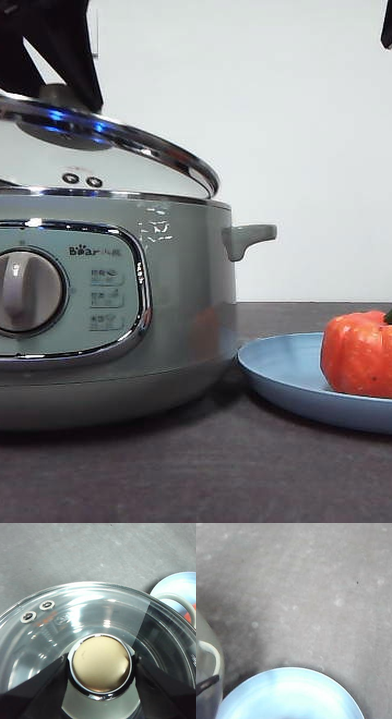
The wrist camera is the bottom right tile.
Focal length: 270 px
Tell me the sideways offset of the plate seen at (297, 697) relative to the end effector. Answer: left: 2.1 centimetres
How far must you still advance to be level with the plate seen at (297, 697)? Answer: 19.3 centimetres
